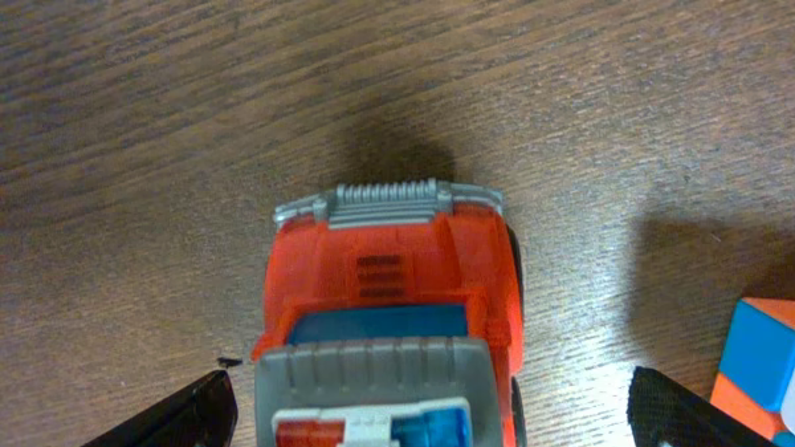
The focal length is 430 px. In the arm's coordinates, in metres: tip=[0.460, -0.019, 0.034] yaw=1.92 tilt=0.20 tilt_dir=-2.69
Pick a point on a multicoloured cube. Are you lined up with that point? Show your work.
Multicoloured cube: pixel (782, 380)
Going straight down, the gripper lands at: (423, 319)
Offset right in the picture ≈ 0.092 m
Offset up in the picture ≈ -0.004 m
Picture right, in the arm's axes = (cos(yaw), sin(yaw)) = (cos(1.92), sin(1.92)) = (-0.342, 0.940)
Picture up, in the arm's axes = (-sin(yaw), cos(yaw)) = (-0.940, -0.342)
Move = offset right × picture right + offset up × picture up = 0.092 × (-0.342, 0.940) + (-0.004) × (-0.940, -0.342) = (-0.028, 0.088) m
Target = tip + move = (0.460, -0.019) + (-0.028, 0.088) = (0.432, 0.069) m
Distance to move = √((-0.028)² + 0.088²) = 0.092 m
Lined up (within 0.02 m)? 0.092 ≥ 0.02, so no
